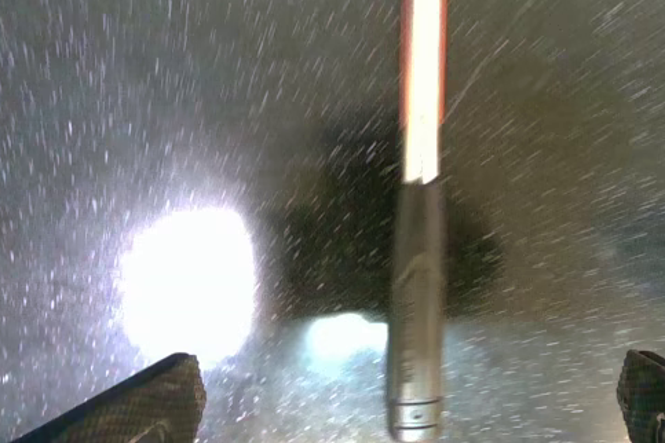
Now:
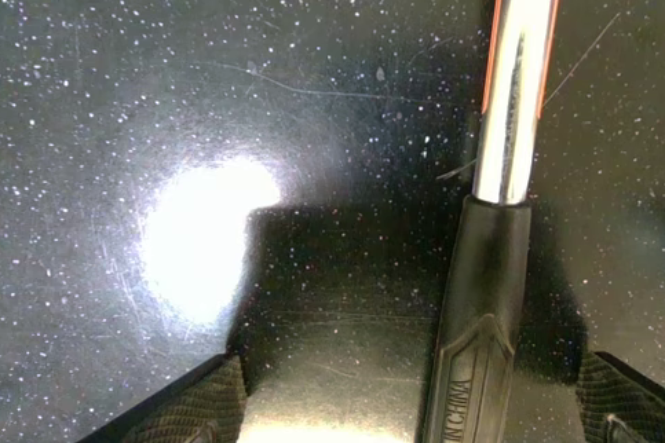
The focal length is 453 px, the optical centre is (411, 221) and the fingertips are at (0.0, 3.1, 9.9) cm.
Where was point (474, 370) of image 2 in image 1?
[416, 294]
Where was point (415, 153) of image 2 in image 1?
[369, 178]
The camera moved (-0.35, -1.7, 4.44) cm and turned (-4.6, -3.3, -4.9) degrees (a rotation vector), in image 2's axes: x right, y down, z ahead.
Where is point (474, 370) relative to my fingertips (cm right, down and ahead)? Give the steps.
Same point in image 1: (416, 294)
Lens distortion: small
Corrected for the turn = (416, 294) rotated by (4.6, 3.3, 4.9) degrees = (437, 258)
Disparity in y = 258 - 370 = -112 px
Pixels from centre = 258 - 221 = 37 px
Depth = (focal length * move down - pixels from centre * move ahead) / disparity = (453 * (-1.7) - 37 * 4.44) / (-112) = (-770.1 - 164.28) / (-112) = -934.38 / (-112) = 8.3 cm
Right of the camera = (x - centre x) * depth / focal length = (474 - 411) * 8.3 / 453 = 1.2 cm
Down from the camera = (y - centre y) * depth / focal length = (370 - 221) * 8.3 / 453 = 2.7 cm
From the fingertips = (right, down, depth) - fingertips = (1.2, 2.7, 8.3) - (0.0, 3.1, 9.9) = (1.2, -0.4, -1.6) cm
Between the fingers? maybe
